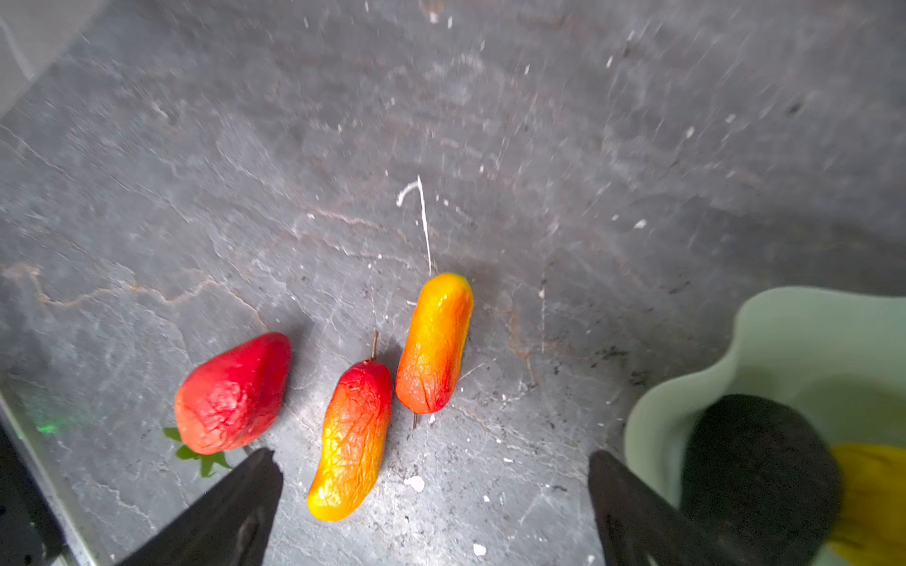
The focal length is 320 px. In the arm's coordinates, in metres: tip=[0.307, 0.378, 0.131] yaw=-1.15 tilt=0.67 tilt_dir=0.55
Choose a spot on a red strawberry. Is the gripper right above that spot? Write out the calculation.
Red strawberry: at (230, 394)
Where the gripper would land: (463, 404)
Gap right in the picture ≈ -0.132 m
Gap up in the picture ≈ 0.009 m
Picture right, in the arm's axes = (cos(yaw), sin(yaw)) = (cos(-1.15), sin(-1.15)) = (0.408, -0.913)
Picture up, in the arm's axes = (-sin(yaw), cos(yaw)) = (0.913, 0.408)
Move = gap right × picture right + gap up × picture up = -0.132 × (0.408, -0.913) + 0.009 × (0.913, 0.408) = (-0.046, 0.124) m
Target = tip + move = (0.307, 0.378) + (-0.046, 0.124) = (0.261, 0.502) m
Length of the move = √((-0.046)² + 0.124²) = 0.132 m
Lined up (within 0.02 m)? 0.132 ≥ 0.02, so no
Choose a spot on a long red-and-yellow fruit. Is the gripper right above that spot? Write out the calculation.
Long red-and-yellow fruit: at (439, 328)
Where the gripper would land: (463, 404)
Gap right in the picture ≈ -0.011 m
Gap up in the picture ≈ 0.043 m
Picture right, in the arm's axes = (cos(yaw), sin(yaw)) = (cos(-1.15), sin(-1.15)) = (0.408, -0.913)
Picture up, in the arm's axes = (-sin(yaw), cos(yaw)) = (0.913, 0.408)
Move = gap right × picture right + gap up × picture up = -0.011 × (0.408, -0.913) + 0.043 × (0.913, 0.408) = (0.035, 0.028) m
Target = tip + move = (0.307, 0.378) + (0.035, 0.028) = (0.342, 0.406) m
Length of the move = √(0.035² + 0.028²) = 0.045 m
Lined up (within 0.02 m)? 0.045 ≥ 0.02, so no
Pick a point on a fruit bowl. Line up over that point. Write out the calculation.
Fruit bowl: at (816, 354)
Where the gripper would land: (463, 404)
Gap right in the picture ≈ 0.168 m
Gap up in the picture ≈ 0.030 m
Picture right, in the arm's axes = (cos(yaw), sin(yaw)) = (cos(-1.15), sin(-1.15)) = (0.408, -0.913)
Picture up, in the arm's axes = (-sin(yaw), cos(yaw)) = (0.913, 0.408)
Move = gap right × picture right + gap up × picture up = 0.168 × (0.408, -0.913) + 0.030 × (0.913, 0.408) = (0.096, -0.141) m
Target = tip + move = (0.307, 0.378) + (0.096, -0.141) = (0.403, 0.237) m
Length of the move = √(0.096² + (-0.141)²) = 0.171 m
Already lined up (within 0.02 m)? 0.171 ≥ 0.02, so no
